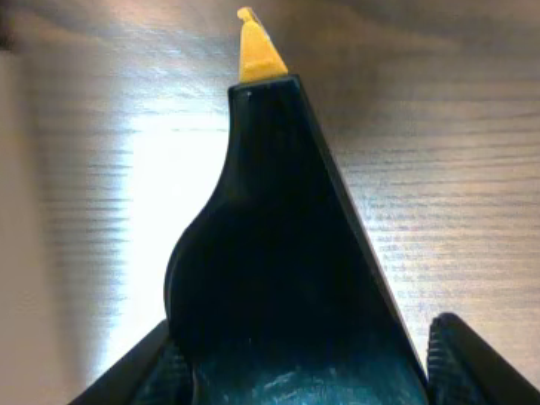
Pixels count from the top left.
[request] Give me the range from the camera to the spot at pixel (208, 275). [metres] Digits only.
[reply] 0.082
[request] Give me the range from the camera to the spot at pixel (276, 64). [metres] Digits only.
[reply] 0.081
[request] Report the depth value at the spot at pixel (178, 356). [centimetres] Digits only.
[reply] 9.2
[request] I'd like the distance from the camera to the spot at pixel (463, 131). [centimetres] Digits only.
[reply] 14.4
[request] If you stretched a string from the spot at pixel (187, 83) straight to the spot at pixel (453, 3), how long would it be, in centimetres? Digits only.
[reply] 8.0
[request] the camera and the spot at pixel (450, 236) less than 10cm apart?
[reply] no
